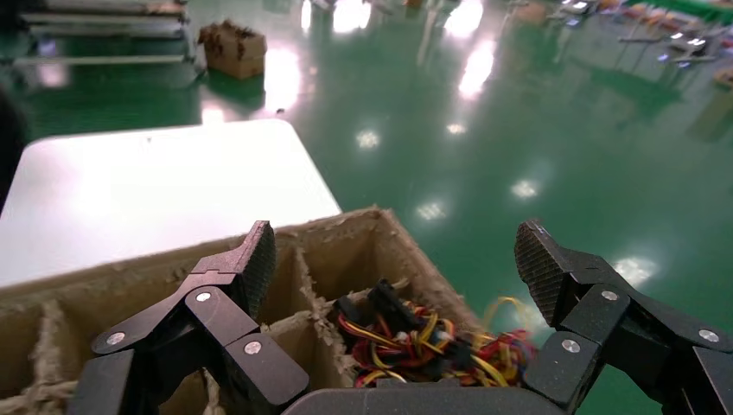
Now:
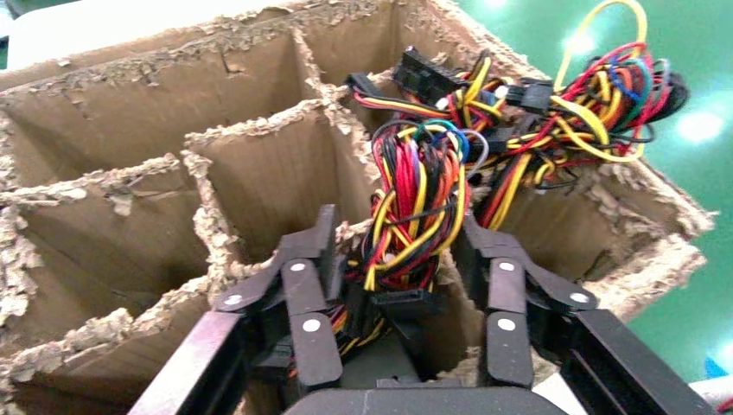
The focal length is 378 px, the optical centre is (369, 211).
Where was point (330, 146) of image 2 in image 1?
[313, 344]
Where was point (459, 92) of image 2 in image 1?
[414, 333]
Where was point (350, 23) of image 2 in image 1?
[338, 241]
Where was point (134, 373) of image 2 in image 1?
out of view
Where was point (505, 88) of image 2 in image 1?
[445, 336]
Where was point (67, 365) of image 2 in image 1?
out of view
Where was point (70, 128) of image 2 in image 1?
[102, 312]
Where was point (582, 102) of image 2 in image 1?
[493, 362]
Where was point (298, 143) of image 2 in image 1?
[289, 343]
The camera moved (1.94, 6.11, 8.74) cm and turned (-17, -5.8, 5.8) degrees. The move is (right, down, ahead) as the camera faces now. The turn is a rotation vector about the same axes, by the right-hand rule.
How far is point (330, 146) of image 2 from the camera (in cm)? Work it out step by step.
Match in image 1: (313, 344)
Lens distortion: small
With the camera's turn undone = (313, 344) rotated by (17, 5.8, -5.8) degrees = (361, 229)
Parallax in y = 229 − 146 = 83 px
Pixels from centre = 229 − 211 = 18 px
Depth = (focal length × move down − pixels from centre × move ahead) ÷ parallax = (378 × 6.11 − 18 × 8.74) ÷ 83 = (2309.58 − 157.32) ÷ 83 = 2152.26 ÷ 83 = 25.9 cm
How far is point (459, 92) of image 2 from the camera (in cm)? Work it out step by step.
Match in image 1: (414, 333)
Lens distortion: small
With the camera's turn undone = (414, 333) rotated by (17, 5.8, -5.8) degrees = (457, 211)
Parallax in y = 211 − 92 = 119 px
Pixels from centre = 211 − 211 = 0 px
Depth = (focal length × move down − pixels from centre × move ahead) ÷ parallax = (378 × 6.11 − 0 × 8.74) ÷ 119 = (2309.58 − 0) ÷ 119 = 2309.58 ÷ 119 = 19.4 cm
